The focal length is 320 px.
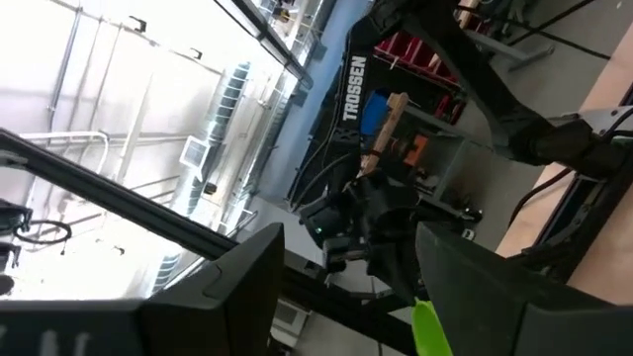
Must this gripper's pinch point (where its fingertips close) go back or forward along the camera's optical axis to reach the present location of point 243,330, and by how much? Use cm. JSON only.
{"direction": "back", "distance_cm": 4.2}

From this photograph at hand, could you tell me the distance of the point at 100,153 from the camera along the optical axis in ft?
9.09

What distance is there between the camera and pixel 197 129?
157.02 inches

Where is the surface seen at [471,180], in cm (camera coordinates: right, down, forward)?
(137.9, 0.5, 287.5)

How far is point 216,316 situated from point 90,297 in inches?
164.19

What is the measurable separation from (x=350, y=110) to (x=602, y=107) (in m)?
0.41

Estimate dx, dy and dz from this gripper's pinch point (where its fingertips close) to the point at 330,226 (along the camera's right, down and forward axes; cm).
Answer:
(0.8, 5.2, 37.2)

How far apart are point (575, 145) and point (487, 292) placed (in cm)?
46.4

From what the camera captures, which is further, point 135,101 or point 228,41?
point 228,41

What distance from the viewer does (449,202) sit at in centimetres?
300.9

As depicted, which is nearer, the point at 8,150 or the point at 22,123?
the point at 8,150

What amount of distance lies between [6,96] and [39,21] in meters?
0.49

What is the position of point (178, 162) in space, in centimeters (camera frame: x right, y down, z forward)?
(-174.8, -21.6, 399.5)

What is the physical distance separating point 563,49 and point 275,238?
3.05 metres

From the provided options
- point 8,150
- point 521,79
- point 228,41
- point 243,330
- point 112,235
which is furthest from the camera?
point 228,41

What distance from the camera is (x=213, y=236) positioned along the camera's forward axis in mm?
495

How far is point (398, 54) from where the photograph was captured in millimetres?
3779

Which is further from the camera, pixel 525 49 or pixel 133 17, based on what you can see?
pixel 525 49

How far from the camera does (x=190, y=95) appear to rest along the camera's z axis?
3.62 meters

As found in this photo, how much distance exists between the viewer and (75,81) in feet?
7.43

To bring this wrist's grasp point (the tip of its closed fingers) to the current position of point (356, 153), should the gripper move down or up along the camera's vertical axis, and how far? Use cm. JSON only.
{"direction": "up", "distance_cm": 5.7}

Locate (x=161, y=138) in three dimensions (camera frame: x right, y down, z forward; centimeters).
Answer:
(-170.7, -44.7, 347.7)

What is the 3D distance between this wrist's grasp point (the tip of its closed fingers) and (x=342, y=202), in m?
0.37

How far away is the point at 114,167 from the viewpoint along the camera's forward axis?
2.98m

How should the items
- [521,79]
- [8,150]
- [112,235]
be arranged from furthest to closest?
[112,235] → [521,79] → [8,150]

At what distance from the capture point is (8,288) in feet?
7.05

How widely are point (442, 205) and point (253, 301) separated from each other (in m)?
2.68
